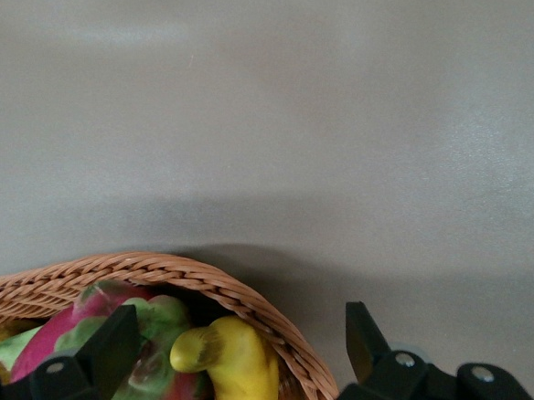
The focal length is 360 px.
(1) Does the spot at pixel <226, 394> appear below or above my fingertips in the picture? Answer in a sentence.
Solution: In the picture, the spot at pixel <226, 394> is below the fingertips.
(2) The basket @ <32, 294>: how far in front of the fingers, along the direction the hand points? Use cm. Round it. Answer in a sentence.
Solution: Along the tool axis, the basket @ <32, 294> sits beyond the tool tip by 7 cm.
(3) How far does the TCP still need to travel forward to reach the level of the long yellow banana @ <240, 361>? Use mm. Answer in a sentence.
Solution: The long yellow banana @ <240, 361> lies ahead of the gripper tips, along the gripper axis, by 11 mm.
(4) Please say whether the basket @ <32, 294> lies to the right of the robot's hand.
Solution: nope
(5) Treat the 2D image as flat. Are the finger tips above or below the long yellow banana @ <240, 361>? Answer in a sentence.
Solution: In the 2D image, the finger tips are above the long yellow banana @ <240, 361>.
